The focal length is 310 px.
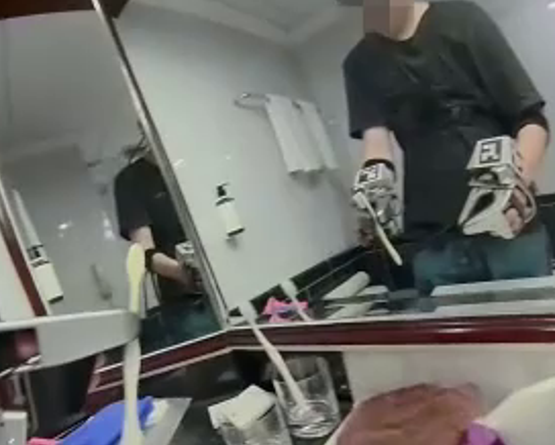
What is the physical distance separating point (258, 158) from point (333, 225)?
0.567 meters

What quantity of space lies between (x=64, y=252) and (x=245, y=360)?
1579 millimetres

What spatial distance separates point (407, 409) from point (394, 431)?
1.40 inches

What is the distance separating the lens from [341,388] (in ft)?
1.335

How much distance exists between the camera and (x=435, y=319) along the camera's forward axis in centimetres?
33.2

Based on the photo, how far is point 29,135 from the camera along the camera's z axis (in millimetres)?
1612

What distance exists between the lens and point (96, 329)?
0.172m

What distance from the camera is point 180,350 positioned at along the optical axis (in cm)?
53.2

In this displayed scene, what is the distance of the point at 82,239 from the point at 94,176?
17.70 inches

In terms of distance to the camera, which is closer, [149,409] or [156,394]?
[149,409]

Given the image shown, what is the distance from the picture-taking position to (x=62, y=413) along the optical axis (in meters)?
0.166

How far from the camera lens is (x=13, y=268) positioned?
51.3 cm

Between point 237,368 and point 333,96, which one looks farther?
point 333,96

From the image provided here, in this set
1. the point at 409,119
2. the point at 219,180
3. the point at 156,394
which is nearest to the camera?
the point at 156,394

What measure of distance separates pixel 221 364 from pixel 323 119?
1.611 metres

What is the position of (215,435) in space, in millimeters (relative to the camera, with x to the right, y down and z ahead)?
(-90, 332, 397)

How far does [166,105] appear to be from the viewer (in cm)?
102.7

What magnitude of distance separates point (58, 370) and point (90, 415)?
1.707ft

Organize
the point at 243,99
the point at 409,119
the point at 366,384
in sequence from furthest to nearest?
the point at 243,99
the point at 409,119
the point at 366,384

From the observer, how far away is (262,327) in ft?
1.587

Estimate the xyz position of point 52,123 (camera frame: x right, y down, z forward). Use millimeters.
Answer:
(-1313, -717, 1681)

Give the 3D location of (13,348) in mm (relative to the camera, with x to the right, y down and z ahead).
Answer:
(-162, 64, 135)

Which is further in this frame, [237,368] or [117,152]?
[117,152]
